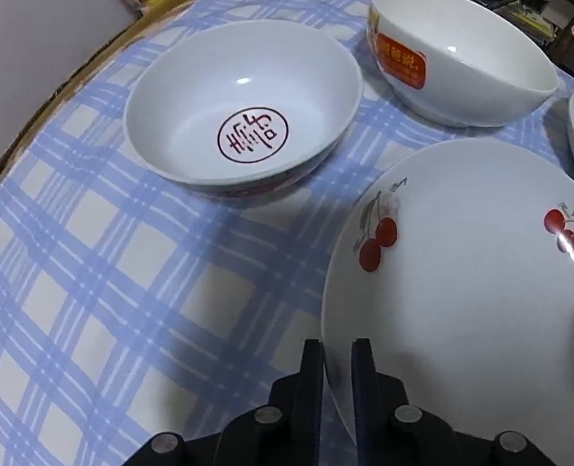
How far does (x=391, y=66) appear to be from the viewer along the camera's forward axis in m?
0.175

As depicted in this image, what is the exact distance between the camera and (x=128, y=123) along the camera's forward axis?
0.143 metres

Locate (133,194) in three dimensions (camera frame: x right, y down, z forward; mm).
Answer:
(-91, -24, 185)

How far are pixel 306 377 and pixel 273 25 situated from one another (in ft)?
0.587

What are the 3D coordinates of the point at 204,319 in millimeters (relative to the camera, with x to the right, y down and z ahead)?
(-40, 40, 153)

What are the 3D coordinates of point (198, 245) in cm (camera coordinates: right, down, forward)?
(-4.5, 0.6, 16.8)

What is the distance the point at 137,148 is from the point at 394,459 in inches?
5.87

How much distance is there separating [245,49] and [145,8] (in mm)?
926

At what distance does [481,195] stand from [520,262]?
45 mm

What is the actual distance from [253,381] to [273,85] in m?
0.163

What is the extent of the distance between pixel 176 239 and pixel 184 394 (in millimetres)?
78

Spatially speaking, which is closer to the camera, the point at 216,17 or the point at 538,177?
the point at 538,177

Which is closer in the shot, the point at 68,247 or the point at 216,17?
the point at 68,247

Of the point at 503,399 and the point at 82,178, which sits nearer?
the point at 503,399

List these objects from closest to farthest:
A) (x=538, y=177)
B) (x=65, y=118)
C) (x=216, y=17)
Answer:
(x=538, y=177)
(x=65, y=118)
(x=216, y=17)

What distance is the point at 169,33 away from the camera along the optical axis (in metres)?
0.274

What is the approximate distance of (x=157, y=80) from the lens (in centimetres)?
16.0

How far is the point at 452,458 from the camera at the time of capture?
5.2 cm

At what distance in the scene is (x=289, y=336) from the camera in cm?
14.9

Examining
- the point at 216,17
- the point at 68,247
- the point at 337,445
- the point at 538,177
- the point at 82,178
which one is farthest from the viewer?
the point at 216,17

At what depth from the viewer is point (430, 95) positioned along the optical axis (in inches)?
6.67

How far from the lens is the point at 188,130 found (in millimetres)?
186

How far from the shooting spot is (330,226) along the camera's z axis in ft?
0.554
